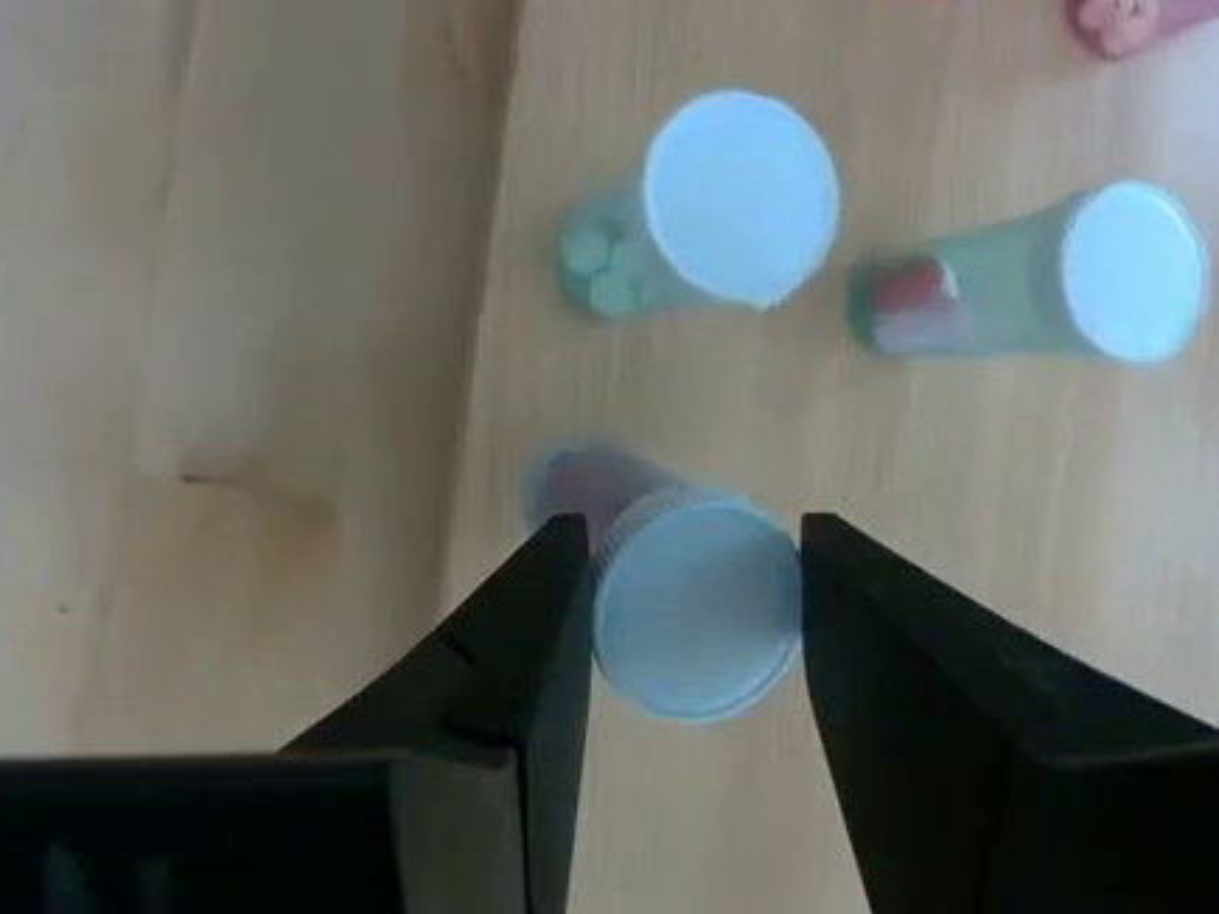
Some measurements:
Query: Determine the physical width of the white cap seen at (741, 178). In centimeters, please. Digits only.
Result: 2.6
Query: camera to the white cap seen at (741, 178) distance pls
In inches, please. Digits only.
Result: 4.4
